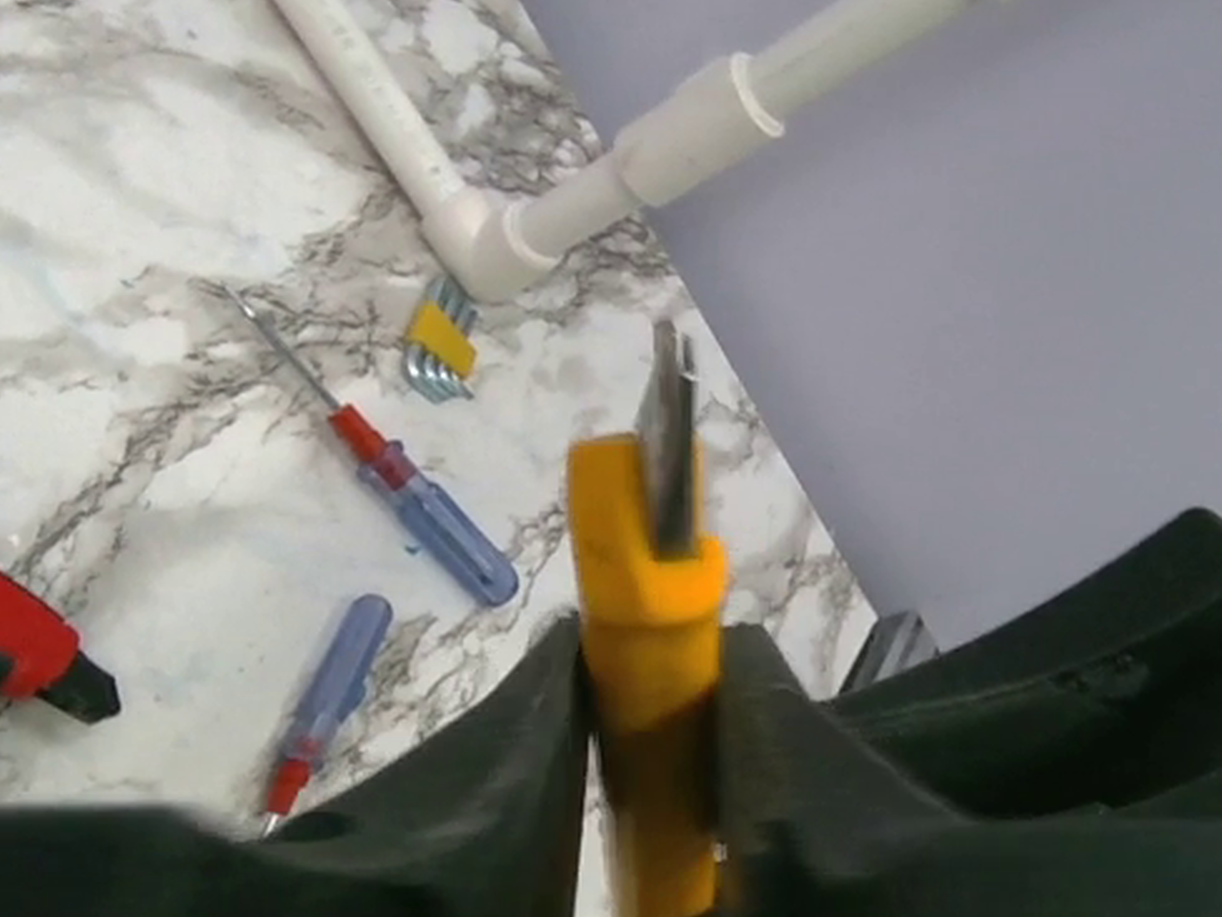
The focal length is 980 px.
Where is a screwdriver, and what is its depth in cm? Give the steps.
Position in the image: (429, 512)
Edges: (217, 284), (507, 599)
Span in pixels = sqrt((507 - 217)^2 + (599 - 284)^2) = 428 px
Real span: about 16.6 cm
Depth = focal length * real span / span in pixels = 980 * 16.6 / 428 = 38.0 cm
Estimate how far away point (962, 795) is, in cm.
18.6
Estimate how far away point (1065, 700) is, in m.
0.18
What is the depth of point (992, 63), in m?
0.51
